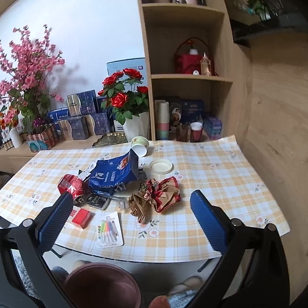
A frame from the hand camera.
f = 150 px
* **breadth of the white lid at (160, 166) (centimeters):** 9.5
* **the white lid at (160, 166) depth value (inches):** 23.3
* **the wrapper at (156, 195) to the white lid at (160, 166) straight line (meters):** 0.210
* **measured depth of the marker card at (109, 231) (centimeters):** 35.5
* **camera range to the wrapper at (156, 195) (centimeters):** 40.0
